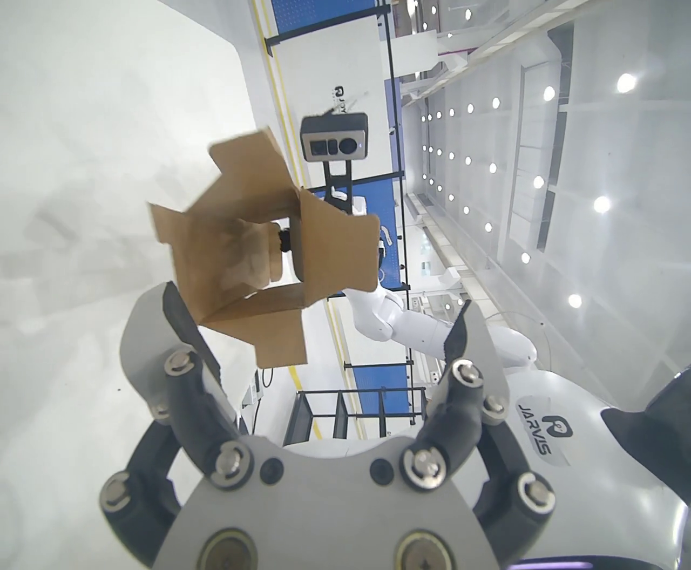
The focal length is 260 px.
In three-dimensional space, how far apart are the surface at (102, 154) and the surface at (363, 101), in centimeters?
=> 288.9 centimeters.
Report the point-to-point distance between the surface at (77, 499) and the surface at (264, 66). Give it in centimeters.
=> 314.8 centimeters.
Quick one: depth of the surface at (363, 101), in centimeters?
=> 249.1 centimeters.
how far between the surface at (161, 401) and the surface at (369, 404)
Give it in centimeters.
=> 386.4 centimeters.
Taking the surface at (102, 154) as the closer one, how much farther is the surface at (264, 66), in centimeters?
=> 209.0 centimeters.
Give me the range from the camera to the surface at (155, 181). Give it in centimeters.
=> 30.4 centimeters.
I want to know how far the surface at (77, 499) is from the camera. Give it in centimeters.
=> 18.7 centimeters.
